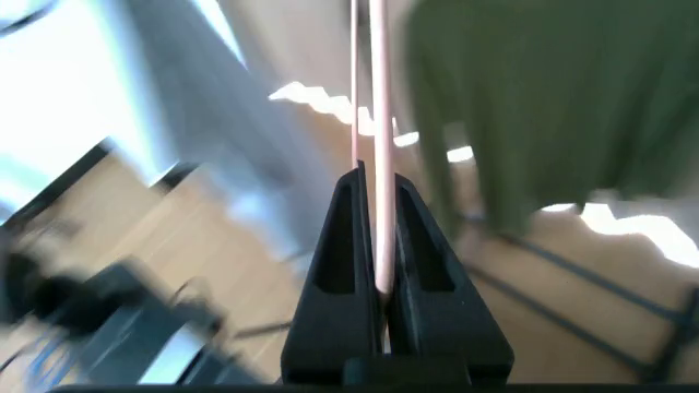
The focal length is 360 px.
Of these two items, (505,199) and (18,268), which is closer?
(18,268)

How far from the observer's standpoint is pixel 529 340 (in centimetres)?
97.3

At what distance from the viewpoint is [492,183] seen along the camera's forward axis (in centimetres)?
61.2

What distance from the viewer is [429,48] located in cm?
47.4

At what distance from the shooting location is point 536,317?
992 millimetres

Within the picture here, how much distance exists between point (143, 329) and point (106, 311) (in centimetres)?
7.3

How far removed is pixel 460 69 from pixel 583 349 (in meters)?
0.861

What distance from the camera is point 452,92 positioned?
0.519 m

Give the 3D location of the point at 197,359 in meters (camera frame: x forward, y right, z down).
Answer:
(0.438, -0.188, 0.203)

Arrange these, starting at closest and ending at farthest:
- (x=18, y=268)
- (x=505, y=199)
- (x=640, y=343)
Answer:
(x=18, y=268)
(x=505, y=199)
(x=640, y=343)

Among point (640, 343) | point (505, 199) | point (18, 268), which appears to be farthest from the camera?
point (640, 343)

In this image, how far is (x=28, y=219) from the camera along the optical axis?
7.210ft

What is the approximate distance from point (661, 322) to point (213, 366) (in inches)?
42.37

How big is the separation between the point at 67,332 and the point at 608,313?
3.891 ft

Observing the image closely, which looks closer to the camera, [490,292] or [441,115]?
[441,115]

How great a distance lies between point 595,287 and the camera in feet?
3.202

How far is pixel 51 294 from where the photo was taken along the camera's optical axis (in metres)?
0.449

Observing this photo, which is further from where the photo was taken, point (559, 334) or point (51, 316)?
point (559, 334)

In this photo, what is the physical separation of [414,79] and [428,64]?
1.09 inches

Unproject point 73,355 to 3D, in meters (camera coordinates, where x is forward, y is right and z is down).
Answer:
(0.485, -0.381, 0.220)

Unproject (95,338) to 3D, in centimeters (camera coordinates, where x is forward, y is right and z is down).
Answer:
(49.1, -35.5, 20.0)

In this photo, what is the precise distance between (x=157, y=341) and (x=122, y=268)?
0.163 meters

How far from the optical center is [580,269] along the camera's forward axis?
3.316ft
